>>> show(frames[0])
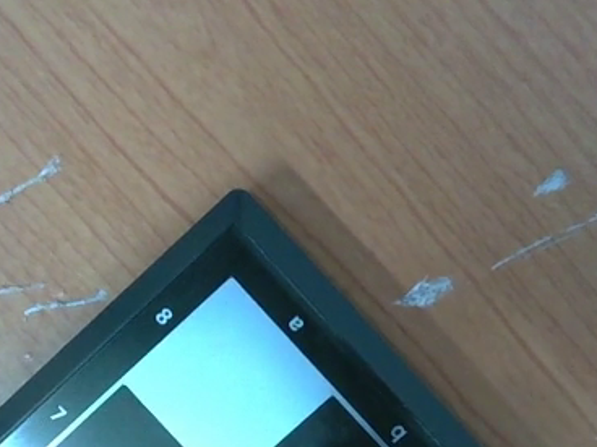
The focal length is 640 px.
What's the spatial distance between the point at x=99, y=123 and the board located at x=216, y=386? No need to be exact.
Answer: 3 inches.
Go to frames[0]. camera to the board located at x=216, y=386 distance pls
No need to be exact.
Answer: 5 inches.
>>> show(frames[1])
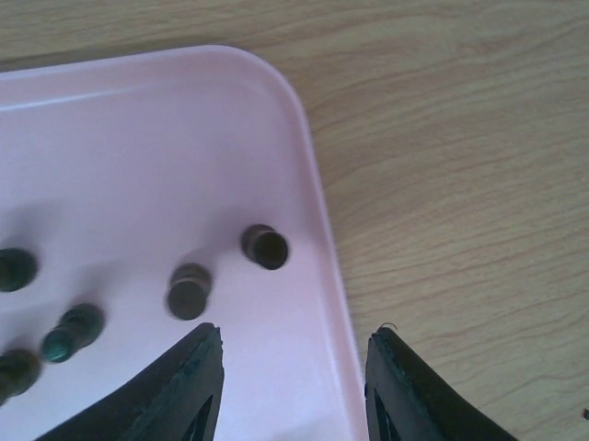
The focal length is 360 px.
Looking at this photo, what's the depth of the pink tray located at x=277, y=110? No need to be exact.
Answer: 6 inches.
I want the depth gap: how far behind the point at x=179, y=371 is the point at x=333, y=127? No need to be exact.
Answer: 4 inches.
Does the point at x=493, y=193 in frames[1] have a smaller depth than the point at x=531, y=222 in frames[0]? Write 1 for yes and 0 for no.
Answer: 0
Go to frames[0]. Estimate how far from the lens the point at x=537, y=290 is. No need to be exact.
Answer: 6 inches.
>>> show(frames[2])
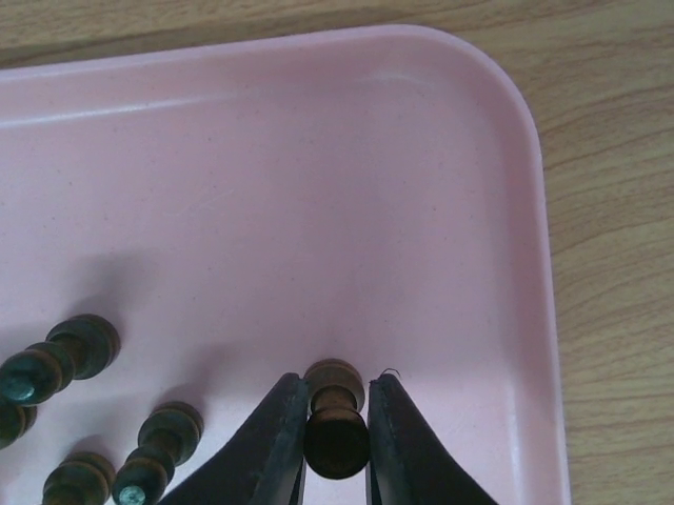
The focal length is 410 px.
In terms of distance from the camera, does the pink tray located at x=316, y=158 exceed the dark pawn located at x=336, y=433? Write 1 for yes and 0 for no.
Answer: 1
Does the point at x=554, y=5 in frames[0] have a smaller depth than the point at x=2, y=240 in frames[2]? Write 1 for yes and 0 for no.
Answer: 0
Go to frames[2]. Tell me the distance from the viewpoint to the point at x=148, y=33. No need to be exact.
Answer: 4 inches.
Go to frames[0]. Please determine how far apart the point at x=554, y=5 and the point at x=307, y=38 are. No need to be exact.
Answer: 2 inches.
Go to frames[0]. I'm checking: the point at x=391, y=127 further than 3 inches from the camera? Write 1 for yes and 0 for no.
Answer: 1
